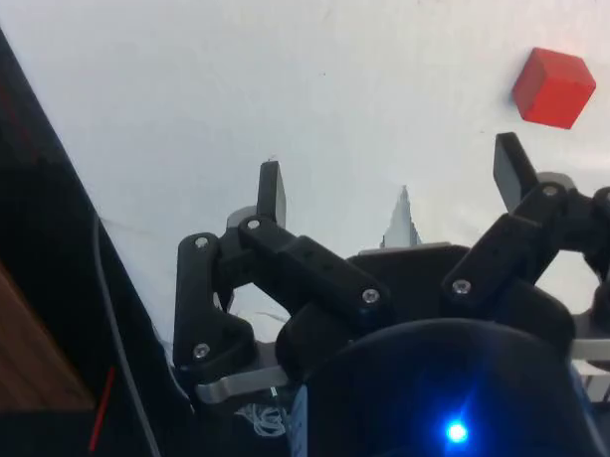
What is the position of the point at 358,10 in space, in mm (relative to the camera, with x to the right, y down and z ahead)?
(48, -194, 546)

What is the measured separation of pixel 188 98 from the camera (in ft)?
2.02

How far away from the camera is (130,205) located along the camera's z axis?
724mm

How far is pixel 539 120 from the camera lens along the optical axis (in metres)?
0.57

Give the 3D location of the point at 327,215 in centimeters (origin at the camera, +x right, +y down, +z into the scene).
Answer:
(2.8, -1.6, 72.8)

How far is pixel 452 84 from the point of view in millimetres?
598

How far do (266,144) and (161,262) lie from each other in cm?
24.6

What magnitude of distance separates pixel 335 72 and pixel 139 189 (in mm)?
272

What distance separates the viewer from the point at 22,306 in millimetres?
944

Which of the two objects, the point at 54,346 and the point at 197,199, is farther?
the point at 54,346

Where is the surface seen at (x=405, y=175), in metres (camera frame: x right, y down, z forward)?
(0.113, -0.060, 0.681)

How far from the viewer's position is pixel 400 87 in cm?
60.1

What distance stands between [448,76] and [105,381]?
92.1 cm

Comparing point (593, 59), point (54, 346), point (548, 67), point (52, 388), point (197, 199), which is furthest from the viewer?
point (52, 388)

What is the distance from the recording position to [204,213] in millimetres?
731

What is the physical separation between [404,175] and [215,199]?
8.72 inches

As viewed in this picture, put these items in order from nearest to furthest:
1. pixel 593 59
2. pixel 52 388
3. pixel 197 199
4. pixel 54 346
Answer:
pixel 593 59 < pixel 197 199 < pixel 54 346 < pixel 52 388

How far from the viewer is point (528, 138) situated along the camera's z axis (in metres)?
0.64

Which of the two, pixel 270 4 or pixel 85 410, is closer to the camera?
pixel 270 4

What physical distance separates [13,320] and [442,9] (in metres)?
0.80

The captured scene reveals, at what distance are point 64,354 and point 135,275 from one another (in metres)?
0.36

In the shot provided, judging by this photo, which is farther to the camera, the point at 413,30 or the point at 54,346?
the point at 54,346

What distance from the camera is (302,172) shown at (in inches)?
26.81
